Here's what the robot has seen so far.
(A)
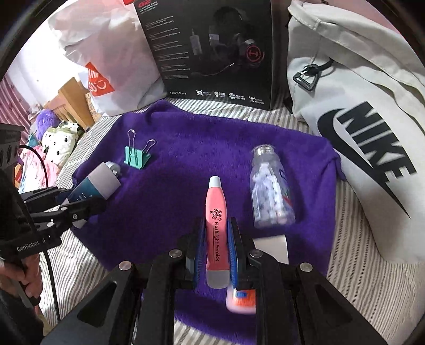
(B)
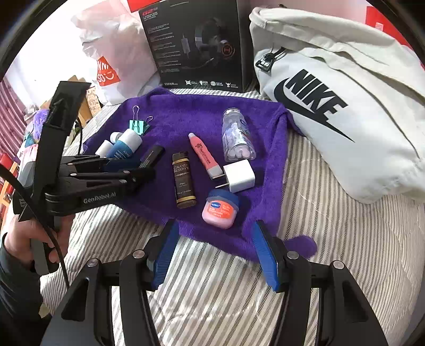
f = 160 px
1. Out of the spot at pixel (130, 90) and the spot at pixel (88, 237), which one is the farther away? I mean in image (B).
the spot at pixel (130, 90)
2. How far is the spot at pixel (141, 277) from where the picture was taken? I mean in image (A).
6.4 cm
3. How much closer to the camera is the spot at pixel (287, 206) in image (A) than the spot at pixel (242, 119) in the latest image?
8.4 cm
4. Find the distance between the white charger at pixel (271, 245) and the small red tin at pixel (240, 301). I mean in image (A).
5.3 cm
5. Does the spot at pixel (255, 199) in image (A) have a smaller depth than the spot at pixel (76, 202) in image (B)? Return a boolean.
false
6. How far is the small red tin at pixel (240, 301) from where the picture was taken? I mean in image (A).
10.3 cm
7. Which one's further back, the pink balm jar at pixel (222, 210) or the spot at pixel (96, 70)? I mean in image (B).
the spot at pixel (96, 70)
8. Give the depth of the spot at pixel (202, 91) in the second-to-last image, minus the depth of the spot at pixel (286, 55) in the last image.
8.1 cm
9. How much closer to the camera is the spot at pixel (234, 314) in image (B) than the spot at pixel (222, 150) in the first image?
7.9 cm
